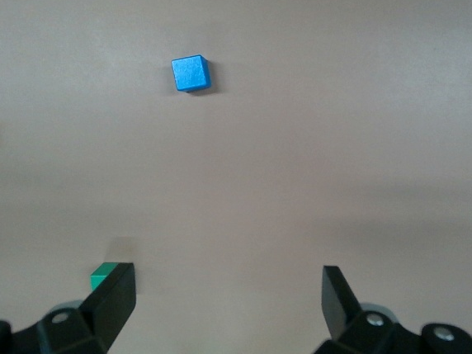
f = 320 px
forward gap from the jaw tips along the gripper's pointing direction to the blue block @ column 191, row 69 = 363mm
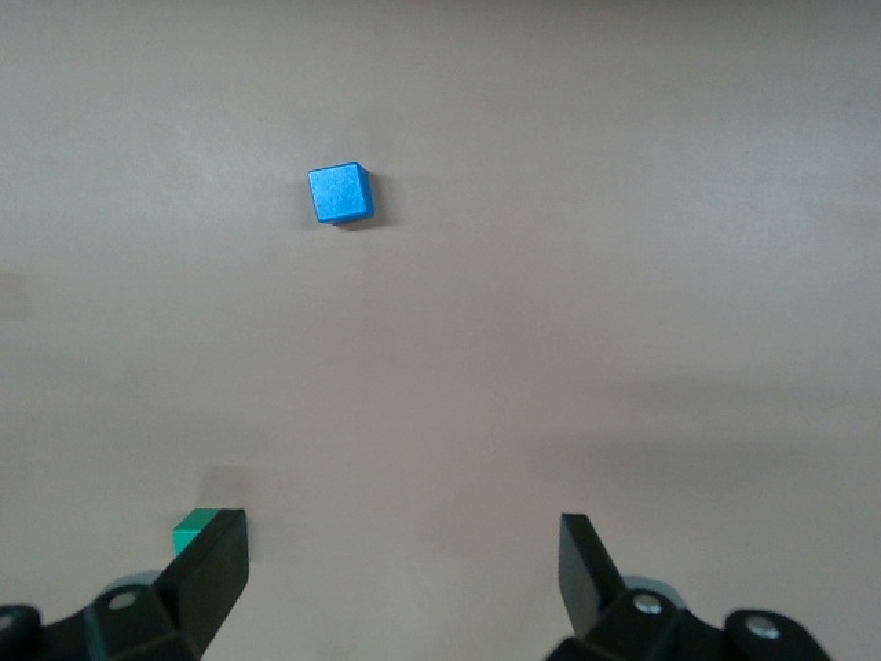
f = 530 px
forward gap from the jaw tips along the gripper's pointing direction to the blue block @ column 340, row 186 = 363mm
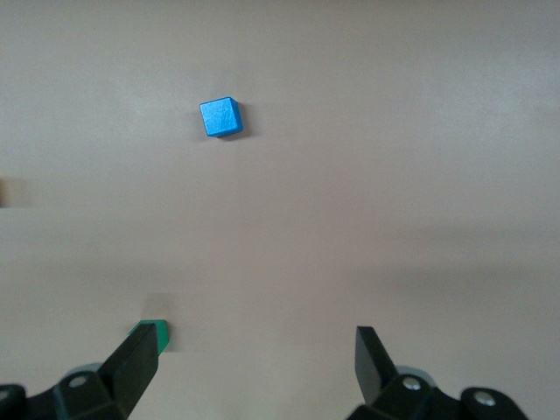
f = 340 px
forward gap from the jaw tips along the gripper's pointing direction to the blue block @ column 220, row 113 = 362mm
